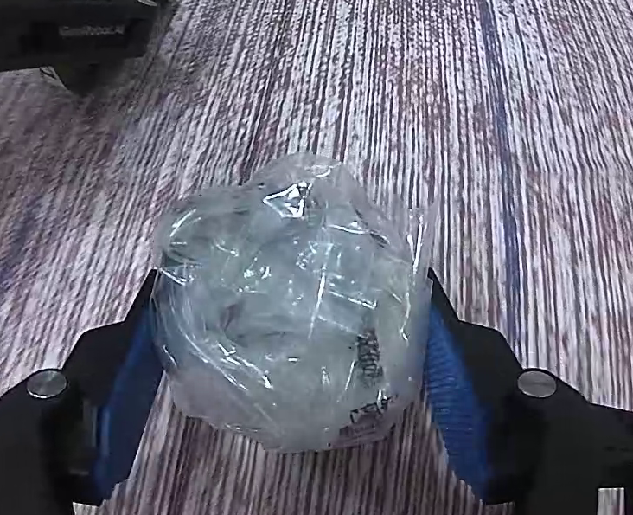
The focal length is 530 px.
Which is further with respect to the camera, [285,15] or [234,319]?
[285,15]

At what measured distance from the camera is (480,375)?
0.286ft

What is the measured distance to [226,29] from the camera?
20.8cm

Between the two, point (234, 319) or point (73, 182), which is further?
point (73, 182)

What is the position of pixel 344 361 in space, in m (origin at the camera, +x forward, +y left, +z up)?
(0.099, -0.005, -0.020)

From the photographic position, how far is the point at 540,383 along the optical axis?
0.082 metres

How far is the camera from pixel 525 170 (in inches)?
6.32

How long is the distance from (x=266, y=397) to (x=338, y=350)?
0.053ft

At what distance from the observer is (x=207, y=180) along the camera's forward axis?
0.174 meters

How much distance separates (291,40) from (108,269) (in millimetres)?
114

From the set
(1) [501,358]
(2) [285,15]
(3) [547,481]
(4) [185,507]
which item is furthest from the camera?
(2) [285,15]

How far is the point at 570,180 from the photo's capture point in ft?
0.513

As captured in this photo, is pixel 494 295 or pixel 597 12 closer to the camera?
pixel 494 295

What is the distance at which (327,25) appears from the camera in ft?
0.658

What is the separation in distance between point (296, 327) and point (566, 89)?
5.52 inches

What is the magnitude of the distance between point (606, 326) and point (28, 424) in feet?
0.461

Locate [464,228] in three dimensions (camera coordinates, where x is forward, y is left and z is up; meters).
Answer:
(0.155, -0.044, 0.008)

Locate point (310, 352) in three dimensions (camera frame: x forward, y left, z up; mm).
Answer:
(97, 1, -18)

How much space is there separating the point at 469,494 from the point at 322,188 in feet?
0.282

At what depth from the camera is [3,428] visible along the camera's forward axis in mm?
67

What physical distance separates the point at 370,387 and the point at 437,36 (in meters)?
0.146

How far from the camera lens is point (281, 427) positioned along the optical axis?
0.099 meters

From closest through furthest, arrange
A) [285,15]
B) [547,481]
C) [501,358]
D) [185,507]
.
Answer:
[547,481] < [501,358] < [185,507] < [285,15]
